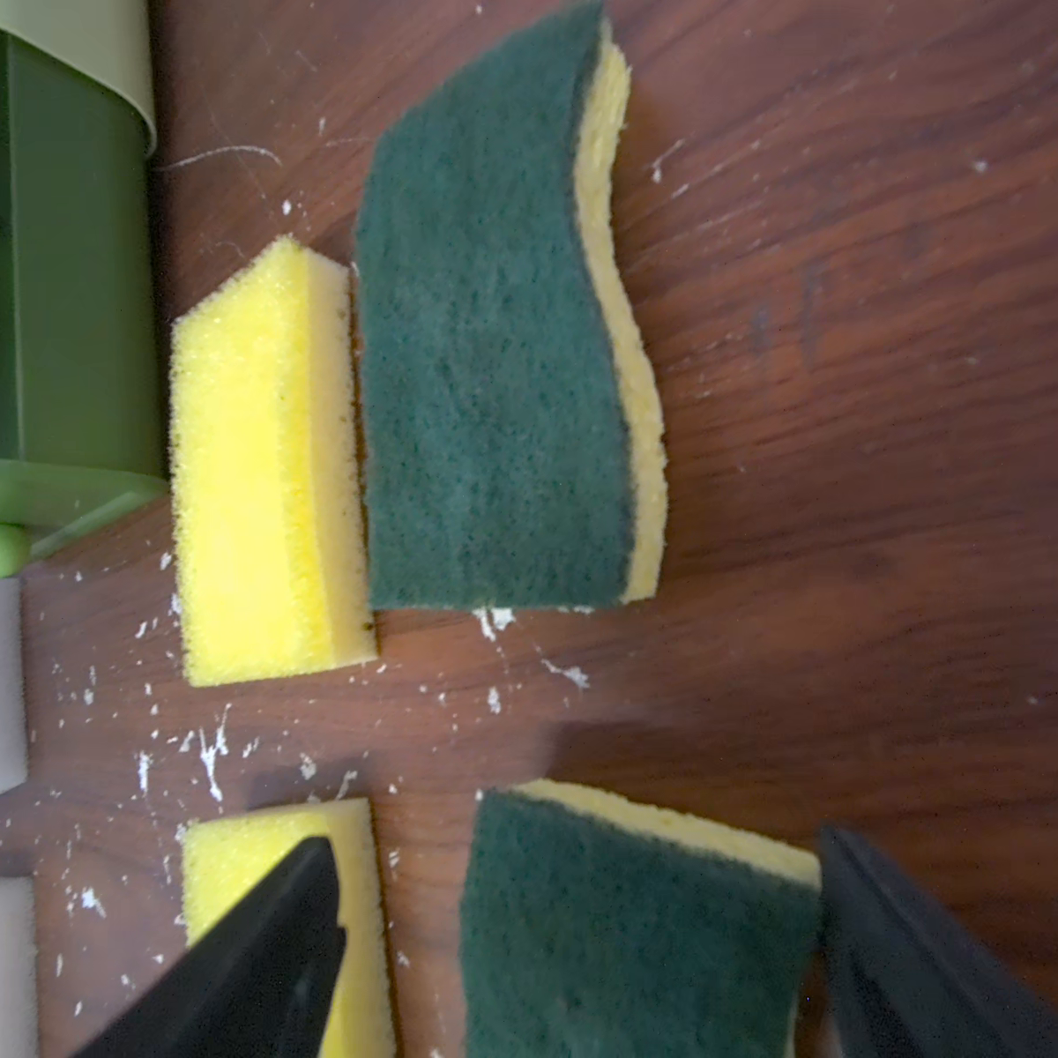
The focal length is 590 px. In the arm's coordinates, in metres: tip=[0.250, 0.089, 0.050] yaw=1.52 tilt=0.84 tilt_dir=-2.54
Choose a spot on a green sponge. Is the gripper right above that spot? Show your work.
Green sponge: at (638, 935)
Going straight down, the gripper lands at: (594, 848)
Error right in the picture: about 0.009 m
Error up in the picture: about -0.012 m
Picture right, in the arm's axes = (cos(yaw), sin(yaw)) = (cos(1.52), sin(1.52)) = (0.051, 0.999)
Picture up, in the arm's axes = (-sin(yaw), cos(yaw)) = (-0.999, 0.051)
Move = error right * picture right + error up * picture up = 0.009 * (0.051, 0.999) + (-0.012) * (-0.999, 0.051) = (0.012, 0.008) m
Goal = tip + move = (0.250, 0.089) + (0.012, 0.008) = (0.262, 0.097) m
Distance to move = sqrt(0.012^2 + 0.008^2) = 0.014 m
Lined up (within 0.02 m)? 0.014 < 0.02, so yes
